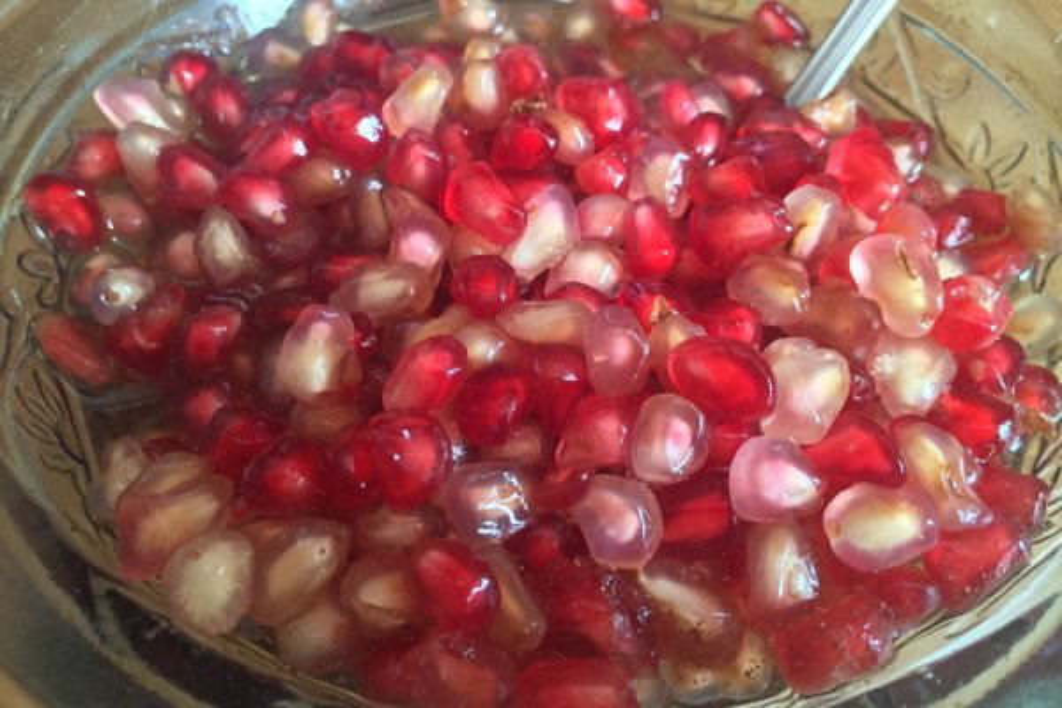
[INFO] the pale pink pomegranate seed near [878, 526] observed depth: 13.8 centimeters
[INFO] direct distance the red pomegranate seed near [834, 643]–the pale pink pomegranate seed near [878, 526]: 1.1 centimeters
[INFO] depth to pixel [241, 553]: 13.6 centimeters
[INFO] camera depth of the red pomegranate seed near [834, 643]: 13.6 centimeters
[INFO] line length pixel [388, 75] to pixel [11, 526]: 6.4 centimeters
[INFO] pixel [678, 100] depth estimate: 17.6 centimeters
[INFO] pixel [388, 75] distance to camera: 17.3 centimeters
